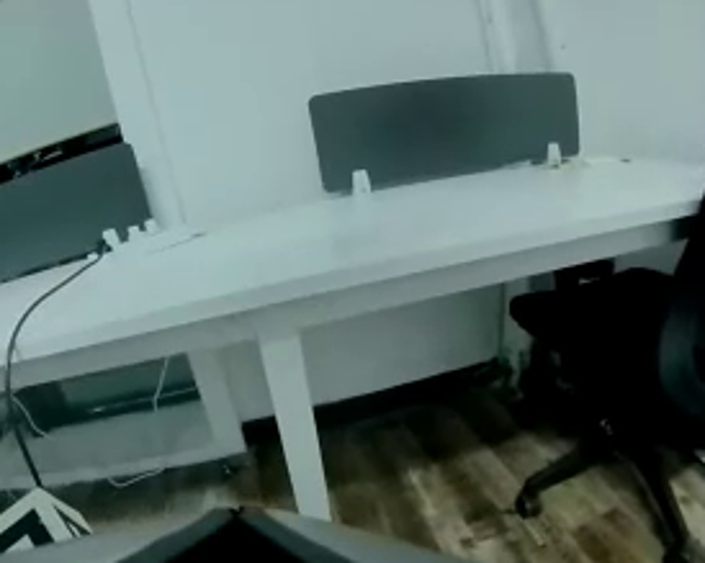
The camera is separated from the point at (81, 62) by 0.900 meters.
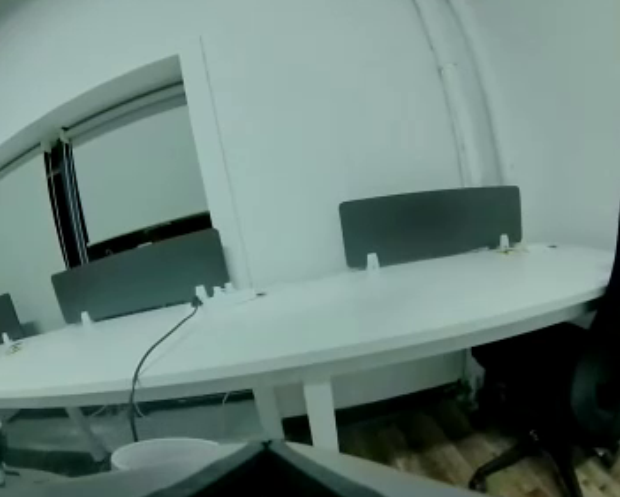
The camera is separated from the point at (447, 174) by 1.121 meters.
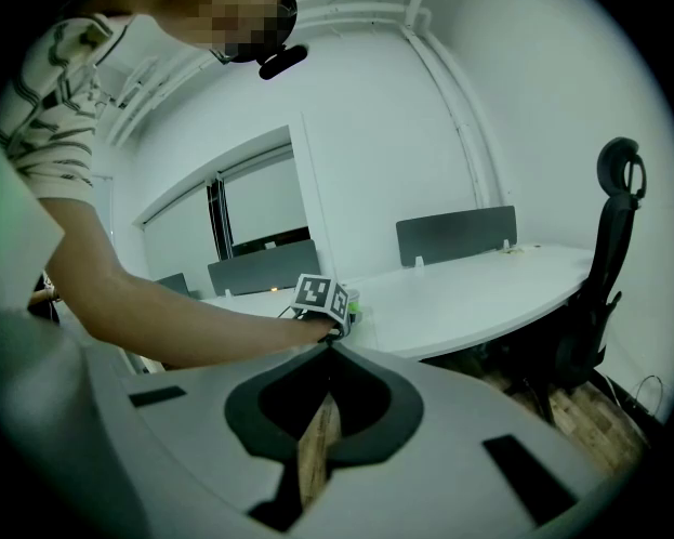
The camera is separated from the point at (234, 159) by 0.953 meters.
